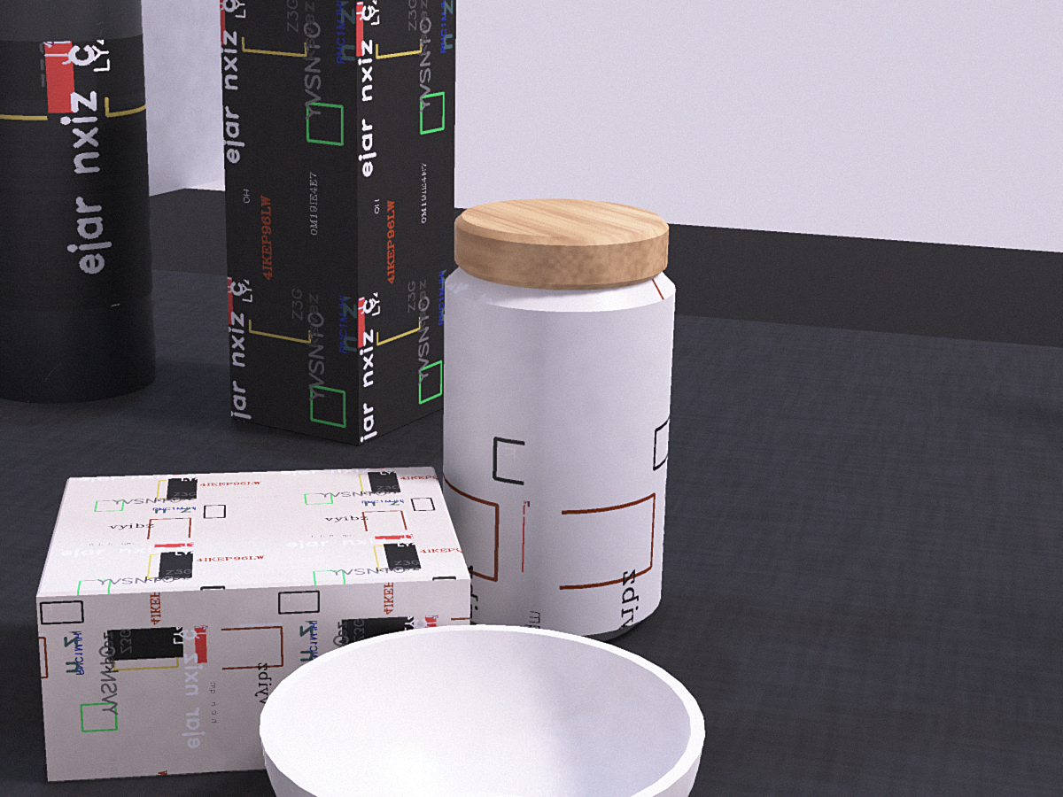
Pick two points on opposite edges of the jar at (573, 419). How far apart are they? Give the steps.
Actual size: about 6.6 cm
Edges: (444, 413), (668, 424)
Size in the image = sqrt((668 - 444)^2 + (424 - 413)^2) = 224 px
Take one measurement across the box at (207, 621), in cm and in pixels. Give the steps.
Actual size: about 10.5 cm
Edges: (38, 631), (469, 606)
Size in the image = sqrt((469 - 38)^2 + (631 - 606)^2) = 432 px
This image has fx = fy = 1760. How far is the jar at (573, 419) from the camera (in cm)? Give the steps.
Depth = focal length * actual size / size in the image = 1760 * 6.6 / 224 = 51.9 cm
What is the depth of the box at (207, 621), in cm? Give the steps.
Depth = focal length * actual size / size in the image = 1760 * 10.5 / 432 = 42.8 cm
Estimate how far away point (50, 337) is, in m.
0.731
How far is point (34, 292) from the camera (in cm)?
72.6
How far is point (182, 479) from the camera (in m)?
0.501
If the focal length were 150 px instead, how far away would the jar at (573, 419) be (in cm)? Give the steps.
Depth = focal length * actual size / size in the image = 150 * 6.6 / 224 = 4.4 cm
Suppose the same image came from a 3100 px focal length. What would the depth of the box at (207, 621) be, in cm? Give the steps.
Depth = focal length * actual size / size in the image = 3100 * 10.5 / 432 = 75.3 cm
